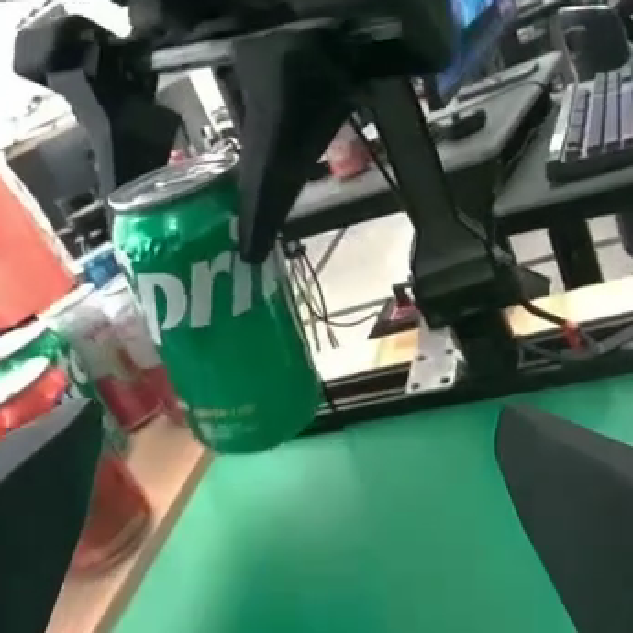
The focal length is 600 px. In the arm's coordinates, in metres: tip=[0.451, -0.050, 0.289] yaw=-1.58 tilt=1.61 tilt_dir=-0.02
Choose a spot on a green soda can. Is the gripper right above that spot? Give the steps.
Green soda can: at (211, 309)
Going straight down, the gripper lands: below the picture
Gap right in the picture ≈ -0.028 m
Gap up in the picture ≈ 0.127 m
Picture right, in the arm's axes = (cos(yaw), sin(yaw)) = (cos(-1.58), sin(-1.58)) = (-0.009, -1.000)
Picture up, in the arm's axes = (-sin(yaw), cos(yaw)) = (1.000, -0.009)
Move = gap right · picture right + gap up · picture up = -0.028 · (-0.009, -1.000) + 0.127 · (1.000, -0.009) = (0.127, 0.027) m
Target = tip + move = (0.451, -0.050) + (0.127, 0.027) = (0.578, -0.023) m
Distance to move = √(0.127² + 0.027²) = 0.130 m
Lined up (within 0.02 m)? 0.130 ≥ 0.02, so no
